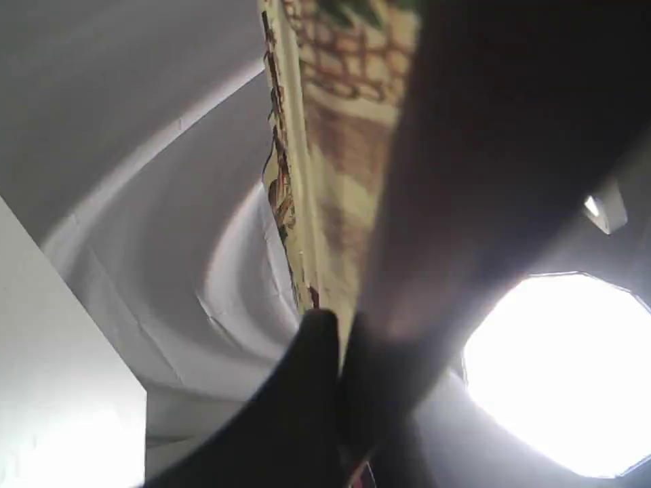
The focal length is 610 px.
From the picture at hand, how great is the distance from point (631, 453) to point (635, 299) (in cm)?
61.5

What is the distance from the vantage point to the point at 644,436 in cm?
246.9

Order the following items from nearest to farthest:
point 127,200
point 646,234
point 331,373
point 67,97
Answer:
point 331,373, point 67,97, point 127,200, point 646,234

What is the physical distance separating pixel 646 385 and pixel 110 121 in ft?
7.417

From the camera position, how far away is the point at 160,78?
1.255 metres

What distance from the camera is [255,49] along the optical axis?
129.5 centimetres

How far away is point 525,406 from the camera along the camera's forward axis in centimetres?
270.4

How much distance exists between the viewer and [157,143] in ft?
4.511

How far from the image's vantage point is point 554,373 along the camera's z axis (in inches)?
104.08

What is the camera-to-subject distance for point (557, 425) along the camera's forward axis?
2637 mm

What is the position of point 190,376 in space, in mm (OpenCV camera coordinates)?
(-457, 449, 2138)

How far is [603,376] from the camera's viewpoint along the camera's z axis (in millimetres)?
2549

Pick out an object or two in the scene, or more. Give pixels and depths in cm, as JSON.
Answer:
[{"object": "bright octagonal light", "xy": [574, 373], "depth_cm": 260.6}]

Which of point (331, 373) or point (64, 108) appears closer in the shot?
point (331, 373)

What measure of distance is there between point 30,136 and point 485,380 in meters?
2.199

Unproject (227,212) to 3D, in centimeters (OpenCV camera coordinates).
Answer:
(-26.0, -8.4, 163.2)

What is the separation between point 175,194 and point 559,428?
1982 mm

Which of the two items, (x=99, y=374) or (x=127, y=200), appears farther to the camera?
(x=127, y=200)
